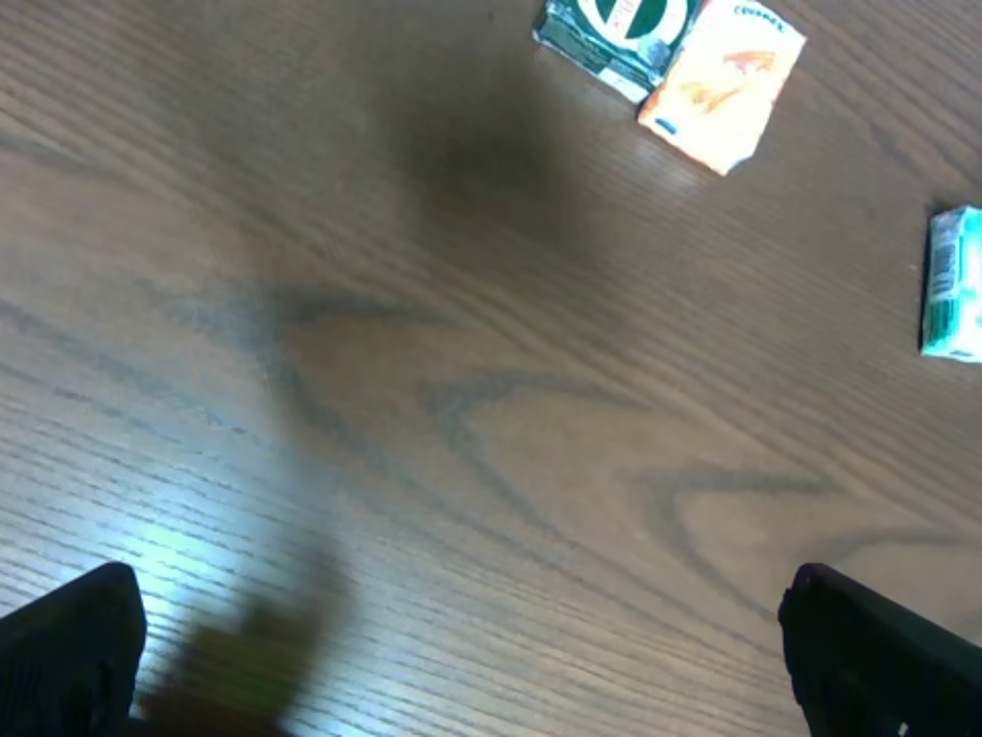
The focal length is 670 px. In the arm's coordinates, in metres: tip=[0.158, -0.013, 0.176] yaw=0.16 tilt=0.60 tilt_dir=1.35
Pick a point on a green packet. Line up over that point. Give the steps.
Green packet: pixel (980, 326)
Where the gripper would land: (341, 491)
Error right in the picture: about 0.315 m
Error up in the picture: about 0.082 m
Picture right, in the arm's axes = (cos(yaw), sin(yaw)) = (cos(0.16), sin(0.16)) = (0.987, 0.159)
Picture up, in the arm's axes = (-sin(yaw), cos(yaw)) = (-0.159, 0.987)
Move = error right * picture right + error up * picture up = 0.315 * (0.987, 0.159) + 0.082 * (-0.159, 0.987) = (0.298, 0.131) m
Goal = tip + move = (0.158, -0.013) + (0.298, 0.131) = (0.456, 0.118) m
Length of the move = sqrt(0.298^2 + 0.131^2) = 0.326 m
Lined up before moving (within 0.02 m)? 0.326 >= 0.02, so no
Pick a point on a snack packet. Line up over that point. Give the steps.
Snack packet: pixel (708, 109)
Where the gripper would land: (341, 491)
Error right in the picture: about 0.155 m
Error up in the picture: about 0.170 m
Picture right, in the arm's axes = (cos(yaw), sin(yaw)) = (cos(0.16), sin(0.16)) = (0.987, 0.159)
Picture up, in the arm's axes = (-sin(yaw), cos(yaw)) = (-0.159, 0.987)
Move = error right * picture right + error up * picture up = 0.155 * (0.987, 0.159) + 0.170 * (-0.159, 0.987) = (0.126, 0.192) m
Goal = tip + move = (0.158, -0.013) + (0.126, 0.192) = (0.284, 0.179) m
Length of the move = sqrt(0.126^2 + 0.192^2) = 0.230 m
Lined up before moving (within 0.02 m)? 0.230 >= 0.02, so no
